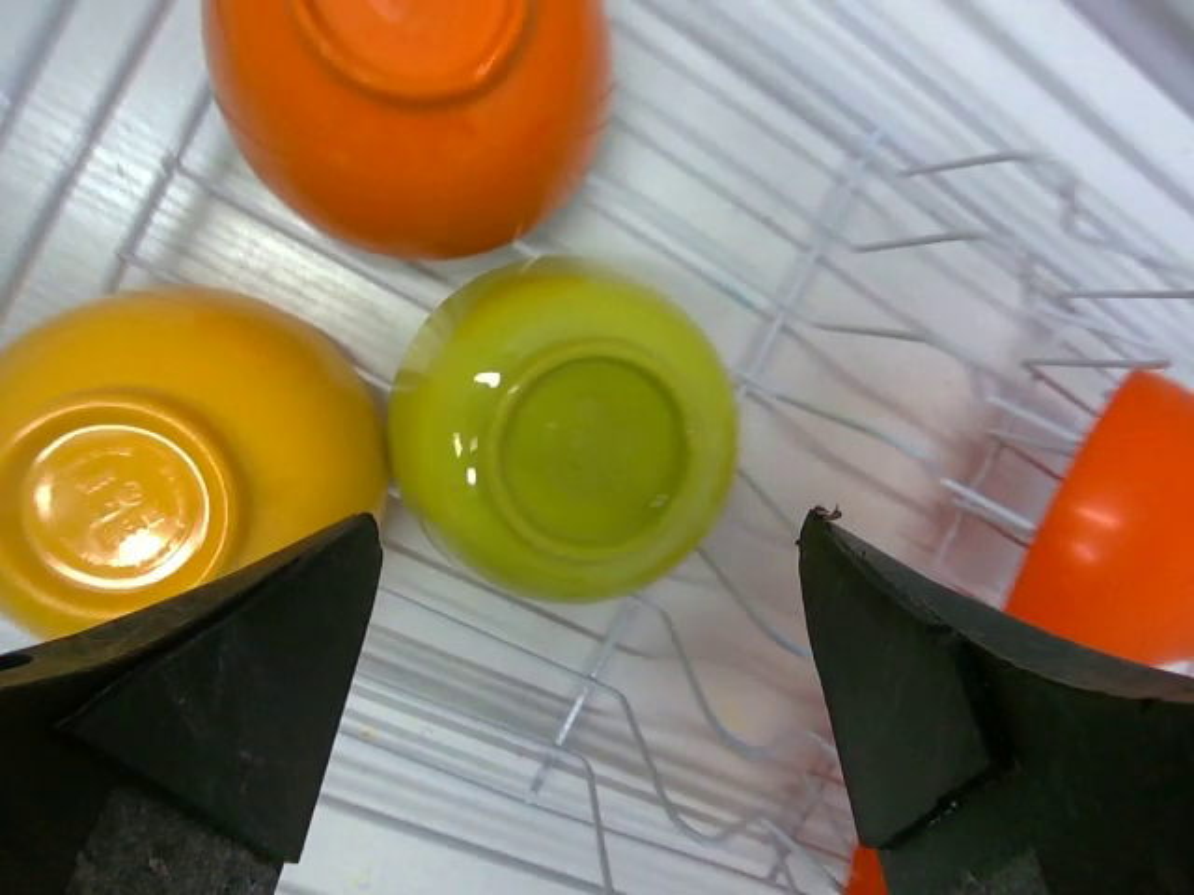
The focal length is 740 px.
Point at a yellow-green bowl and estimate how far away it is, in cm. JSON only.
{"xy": [569, 426], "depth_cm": 19.3}
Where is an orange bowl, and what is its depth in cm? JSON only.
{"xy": [411, 112], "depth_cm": 17.6}
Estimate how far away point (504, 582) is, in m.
0.207
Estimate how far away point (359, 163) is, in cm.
18.2
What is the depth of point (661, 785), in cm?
29.4
